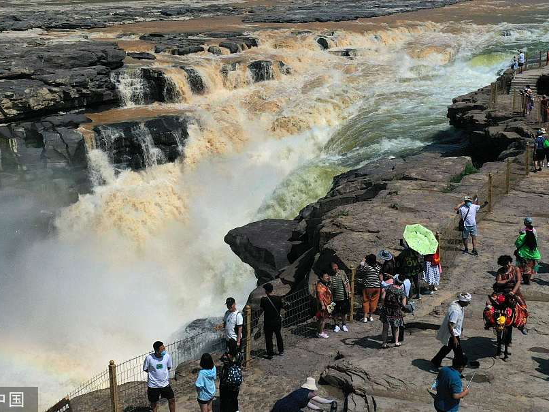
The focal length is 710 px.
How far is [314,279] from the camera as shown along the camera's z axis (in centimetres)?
1539

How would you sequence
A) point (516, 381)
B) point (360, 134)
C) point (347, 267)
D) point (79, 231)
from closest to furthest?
1. point (516, 381)
2. point (347, 267)
3. point (79, 231)
4. point (360, 134)

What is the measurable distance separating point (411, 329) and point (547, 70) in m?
23.4

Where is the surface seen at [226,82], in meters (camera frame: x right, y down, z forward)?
(-2.48, -6.36, 36.39)

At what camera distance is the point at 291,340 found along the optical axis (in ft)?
43.6

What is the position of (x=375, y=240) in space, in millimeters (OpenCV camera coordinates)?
(2292, 774, 16055)

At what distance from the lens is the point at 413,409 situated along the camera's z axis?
31.8 feet

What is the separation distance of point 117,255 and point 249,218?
5001 millimetres

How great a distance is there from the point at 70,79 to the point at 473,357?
25038mm

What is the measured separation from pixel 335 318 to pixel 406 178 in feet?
30.6

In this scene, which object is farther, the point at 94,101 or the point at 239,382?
the point at 94,101

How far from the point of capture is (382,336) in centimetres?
1204

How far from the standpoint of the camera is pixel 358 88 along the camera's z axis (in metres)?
38.2

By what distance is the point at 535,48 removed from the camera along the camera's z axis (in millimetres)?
48002

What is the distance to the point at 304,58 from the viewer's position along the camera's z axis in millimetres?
42600

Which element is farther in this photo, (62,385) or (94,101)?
(94,101)

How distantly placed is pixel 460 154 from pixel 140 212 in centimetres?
1214

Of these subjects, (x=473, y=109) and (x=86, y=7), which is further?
(x=86, y=7)

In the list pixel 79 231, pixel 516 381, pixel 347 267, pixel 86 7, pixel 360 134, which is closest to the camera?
pixel 516 381

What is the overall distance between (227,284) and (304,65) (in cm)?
2162

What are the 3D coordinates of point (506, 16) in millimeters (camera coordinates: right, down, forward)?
(20237, -16557, 61336)

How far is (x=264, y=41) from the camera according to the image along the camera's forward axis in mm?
45175

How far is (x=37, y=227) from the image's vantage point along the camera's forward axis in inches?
1044
